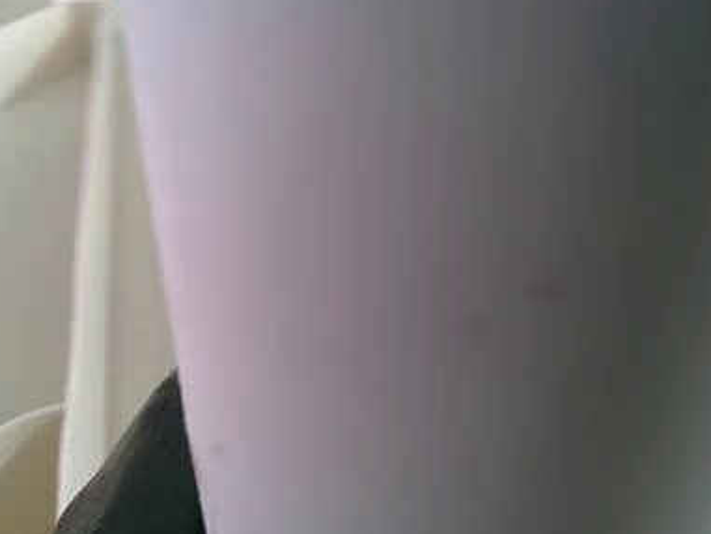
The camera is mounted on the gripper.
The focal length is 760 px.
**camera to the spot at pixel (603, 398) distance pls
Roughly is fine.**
Around 5 centimeters.

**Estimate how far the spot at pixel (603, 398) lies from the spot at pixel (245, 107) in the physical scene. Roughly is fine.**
Around 3 centimeters.

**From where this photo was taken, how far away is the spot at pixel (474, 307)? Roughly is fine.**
Around 5 centimeters.

